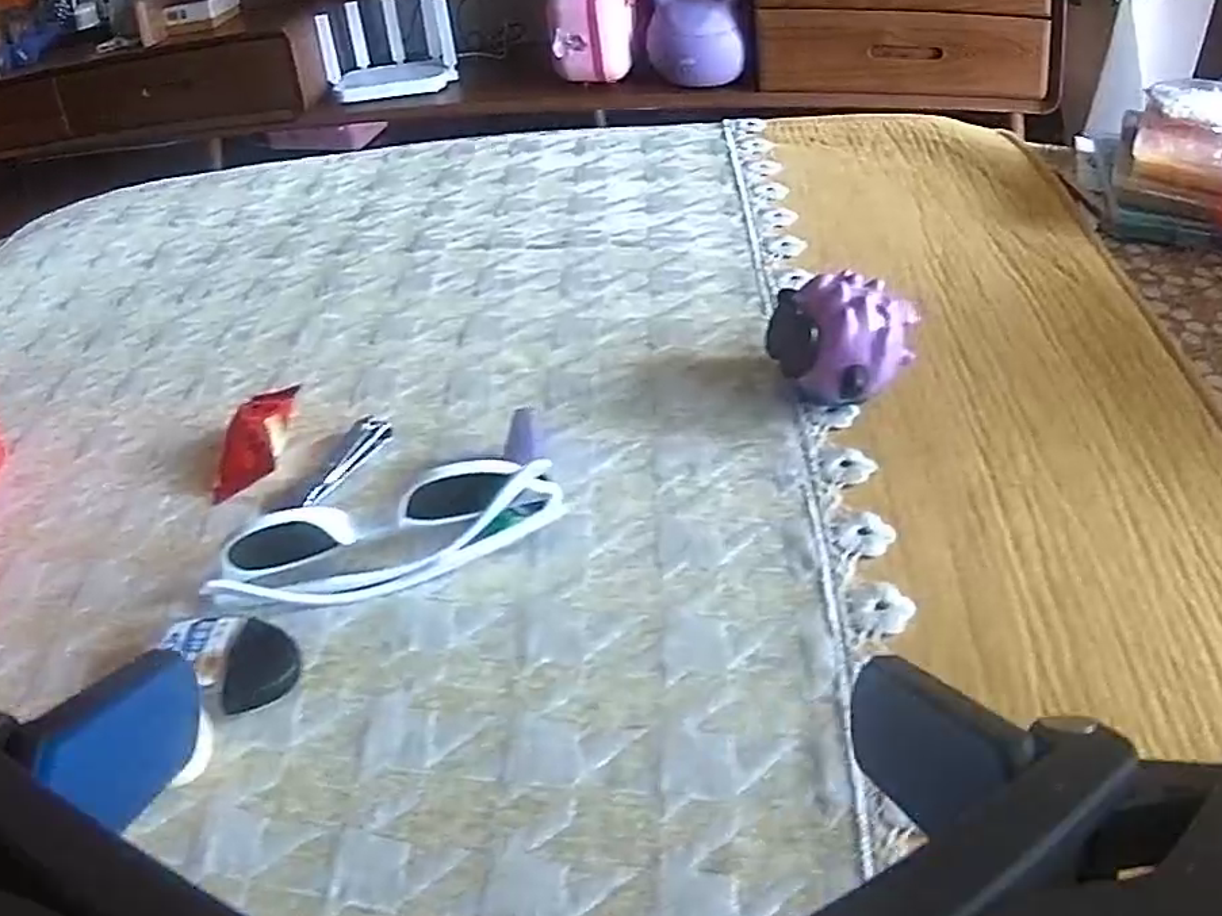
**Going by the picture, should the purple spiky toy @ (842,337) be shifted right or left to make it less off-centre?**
left

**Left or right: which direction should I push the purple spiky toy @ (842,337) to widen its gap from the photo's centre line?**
right

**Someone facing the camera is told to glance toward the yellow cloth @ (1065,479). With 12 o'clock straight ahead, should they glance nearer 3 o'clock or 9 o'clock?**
9 o'clock

